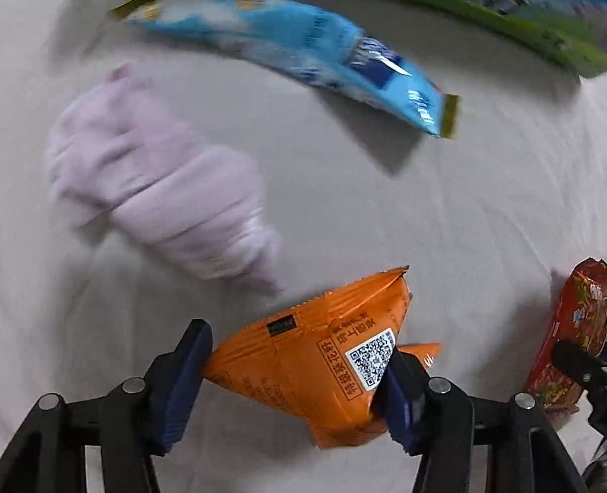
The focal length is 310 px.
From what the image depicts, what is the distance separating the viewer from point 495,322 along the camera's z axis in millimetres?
129

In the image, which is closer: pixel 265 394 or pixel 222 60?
pixel 265 394

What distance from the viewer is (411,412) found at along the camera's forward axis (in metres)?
0.066

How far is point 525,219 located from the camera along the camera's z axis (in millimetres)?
129

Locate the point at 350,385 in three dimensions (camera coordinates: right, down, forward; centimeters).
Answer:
(1.4, 3.8, 7.9)

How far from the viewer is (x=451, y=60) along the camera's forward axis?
123 mm

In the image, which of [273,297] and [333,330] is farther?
[273,297]

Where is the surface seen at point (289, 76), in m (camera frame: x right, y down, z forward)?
(-0.005, -0.073, 0.119)

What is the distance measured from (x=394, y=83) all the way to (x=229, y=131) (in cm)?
6.8

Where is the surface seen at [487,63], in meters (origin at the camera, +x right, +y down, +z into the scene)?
(0.102, -0.099, 0.124)

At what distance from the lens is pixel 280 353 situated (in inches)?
3.38

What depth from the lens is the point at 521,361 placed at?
0.436 ft

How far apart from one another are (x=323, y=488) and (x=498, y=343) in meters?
0.118

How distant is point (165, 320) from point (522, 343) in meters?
0.179

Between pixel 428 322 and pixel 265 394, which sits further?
pixel 428 322

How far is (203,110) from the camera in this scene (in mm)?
116

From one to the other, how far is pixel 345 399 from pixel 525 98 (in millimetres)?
177

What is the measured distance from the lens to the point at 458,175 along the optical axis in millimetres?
123

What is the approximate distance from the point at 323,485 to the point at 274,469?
29mm

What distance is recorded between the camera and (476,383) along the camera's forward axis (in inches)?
5.09

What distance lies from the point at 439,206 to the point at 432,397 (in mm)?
81
